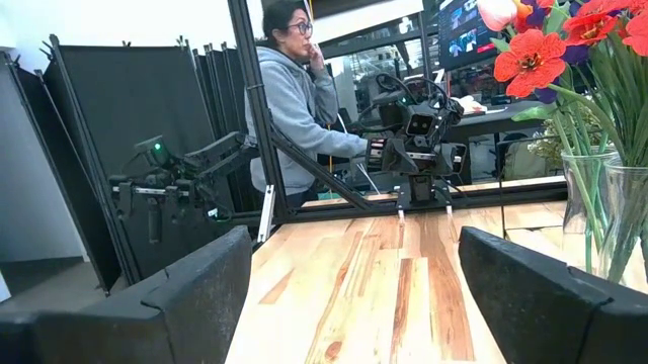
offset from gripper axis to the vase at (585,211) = right 23.4 centimetres / down 8.1 centimetres
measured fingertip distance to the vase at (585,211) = 31.1 centimetres
